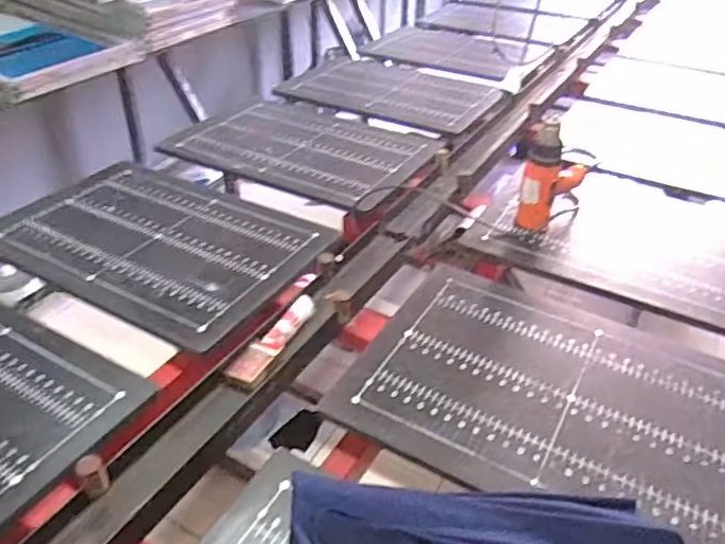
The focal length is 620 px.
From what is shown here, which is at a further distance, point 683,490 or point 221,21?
point 221,21

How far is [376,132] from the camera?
1638 millimetres

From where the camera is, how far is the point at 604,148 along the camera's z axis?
6.362 feet

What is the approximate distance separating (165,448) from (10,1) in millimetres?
2334

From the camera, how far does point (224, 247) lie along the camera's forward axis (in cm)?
117.4

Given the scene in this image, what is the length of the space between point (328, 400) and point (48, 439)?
14.46 inches

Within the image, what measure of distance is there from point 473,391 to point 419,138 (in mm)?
975

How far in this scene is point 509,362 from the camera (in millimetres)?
930

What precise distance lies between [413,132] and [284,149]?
386 mm

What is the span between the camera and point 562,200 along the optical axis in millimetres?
1327

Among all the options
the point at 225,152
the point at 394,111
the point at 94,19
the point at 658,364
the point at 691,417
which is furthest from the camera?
the point at 94,19

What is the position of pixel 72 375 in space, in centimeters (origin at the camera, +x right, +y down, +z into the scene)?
(-42.3, 15.0, 89.0)

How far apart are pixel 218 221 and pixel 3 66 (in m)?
1.027

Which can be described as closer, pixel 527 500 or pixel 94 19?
pixel 527 500

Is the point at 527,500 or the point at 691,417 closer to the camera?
the point at 527,500

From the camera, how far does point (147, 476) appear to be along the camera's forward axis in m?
0.724

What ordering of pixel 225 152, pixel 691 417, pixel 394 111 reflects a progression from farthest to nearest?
pixel 394 111
pixel 225 152
pixel 691 417

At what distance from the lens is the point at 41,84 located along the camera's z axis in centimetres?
186.0

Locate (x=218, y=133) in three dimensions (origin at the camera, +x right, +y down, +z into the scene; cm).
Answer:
(-37.5, -35.9, 159.3)

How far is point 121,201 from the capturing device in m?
1.313

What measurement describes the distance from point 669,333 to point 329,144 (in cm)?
91.4

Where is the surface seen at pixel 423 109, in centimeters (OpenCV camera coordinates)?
(18.1, -48.1, 182.5)

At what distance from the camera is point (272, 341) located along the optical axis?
913mm
